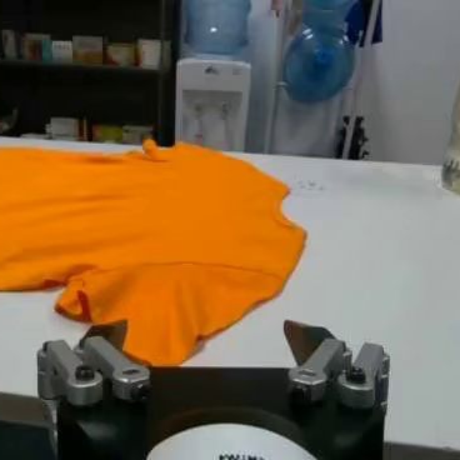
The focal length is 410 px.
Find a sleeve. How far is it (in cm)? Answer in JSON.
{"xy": [178, 300], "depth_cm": 34.0}
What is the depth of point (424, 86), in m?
1.861
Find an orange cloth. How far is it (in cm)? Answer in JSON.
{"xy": [155, 229], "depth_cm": 46.6}
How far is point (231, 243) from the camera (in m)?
0.443
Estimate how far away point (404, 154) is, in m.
1.996
